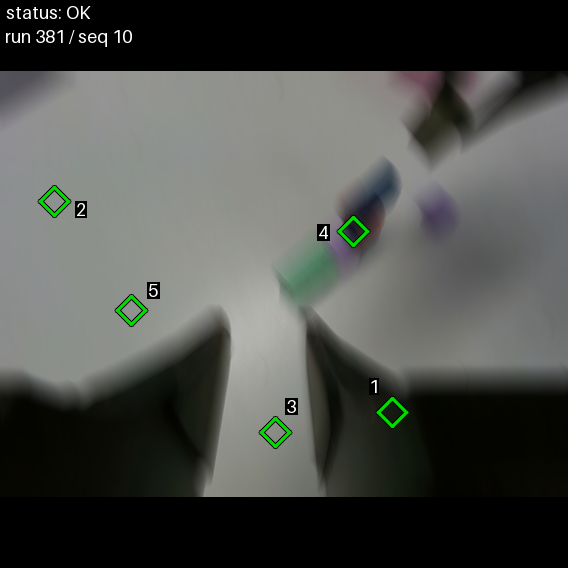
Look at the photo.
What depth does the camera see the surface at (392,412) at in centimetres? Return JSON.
{"answer_cm": 4.1}
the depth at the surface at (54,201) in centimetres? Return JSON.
{"answer_cm": 42.7}
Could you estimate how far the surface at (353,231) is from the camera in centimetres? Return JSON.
{"answer_cm": 33.2}
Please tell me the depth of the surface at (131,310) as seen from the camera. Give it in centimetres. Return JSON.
{"answer_cm": 38.1}
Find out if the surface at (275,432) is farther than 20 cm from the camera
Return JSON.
{"answer": true}
